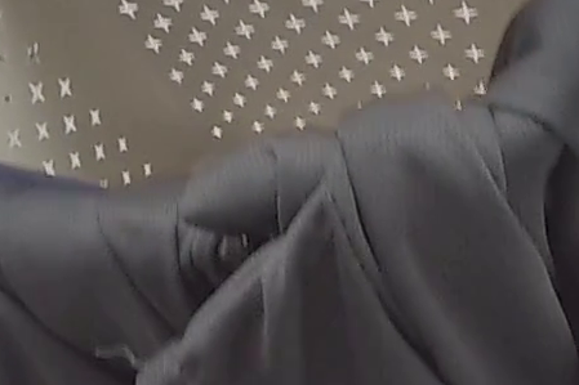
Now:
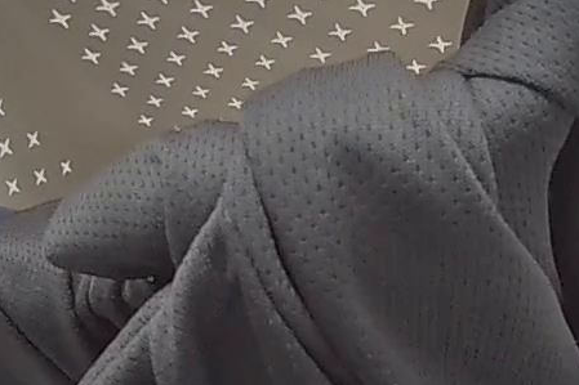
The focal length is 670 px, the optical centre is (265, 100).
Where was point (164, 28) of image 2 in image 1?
[224, 23]
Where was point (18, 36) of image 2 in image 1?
[89, 23]
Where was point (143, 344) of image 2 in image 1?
[256, 283]
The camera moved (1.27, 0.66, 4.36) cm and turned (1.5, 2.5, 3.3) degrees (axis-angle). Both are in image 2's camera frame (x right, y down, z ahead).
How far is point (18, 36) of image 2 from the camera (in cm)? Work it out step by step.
Same point in image 1: (89, 23)
Lens distortion: too large to triangulate
Estimated depth ≈ 45.0 cm
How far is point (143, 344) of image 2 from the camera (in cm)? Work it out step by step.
Same point in image 1: (256, 283)
Lens distortion: too large to triangulate
Estimated depth ≈ 9.6 cm
